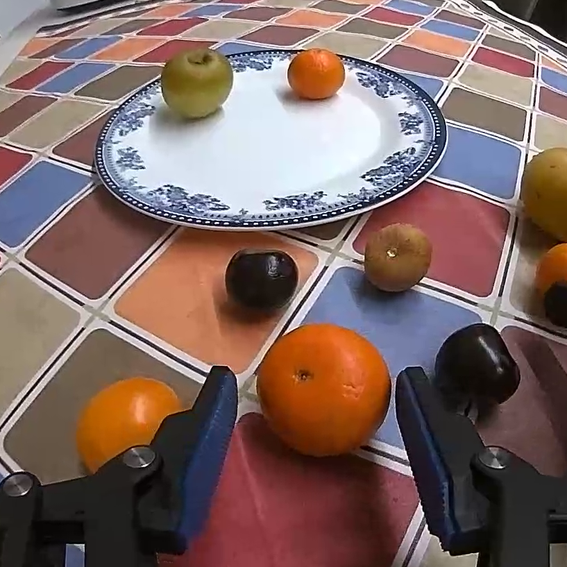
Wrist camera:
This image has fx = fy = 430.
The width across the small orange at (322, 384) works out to 4.0cm.
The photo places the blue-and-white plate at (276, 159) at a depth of 23.1cm.
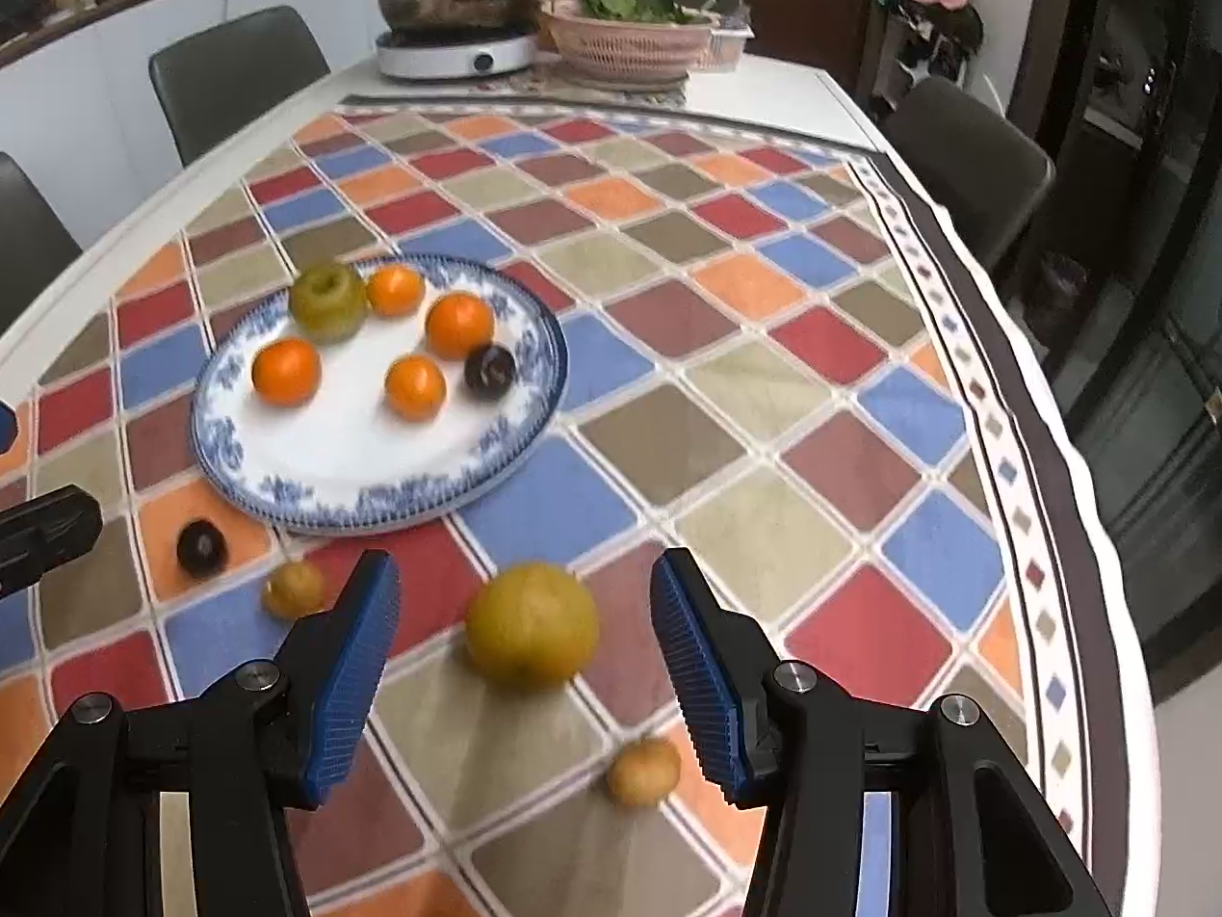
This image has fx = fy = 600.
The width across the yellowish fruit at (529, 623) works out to 4.6cm.
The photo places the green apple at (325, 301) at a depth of 32.3cm.
